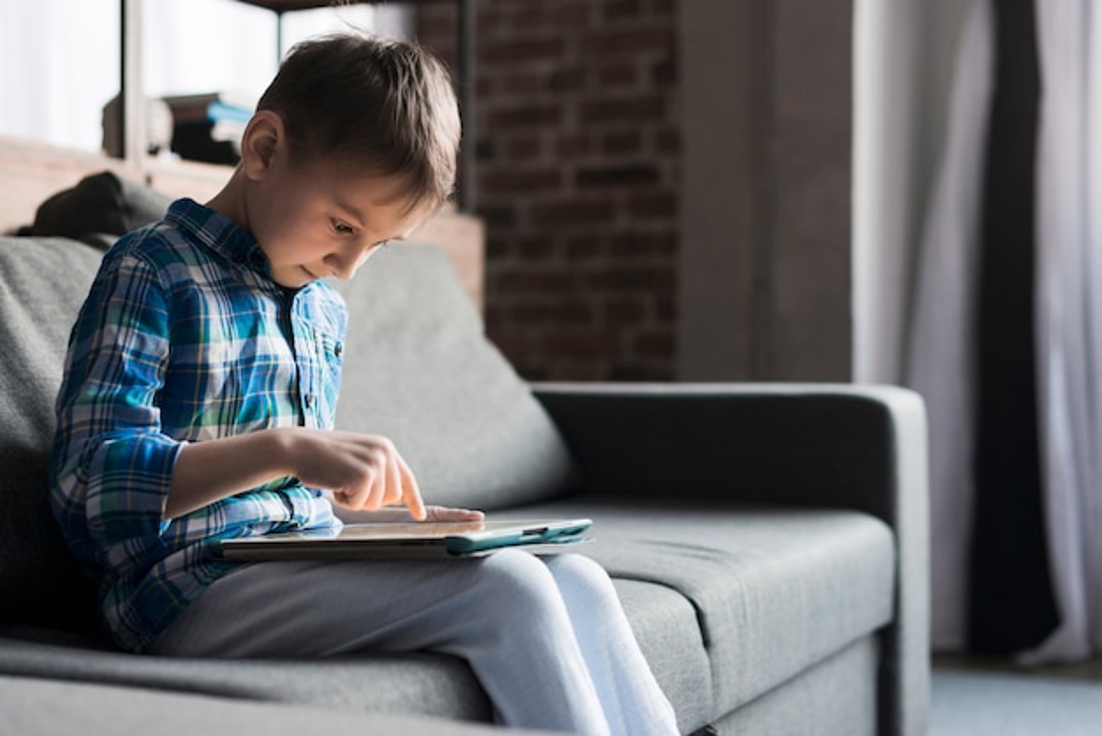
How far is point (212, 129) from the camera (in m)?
2.342
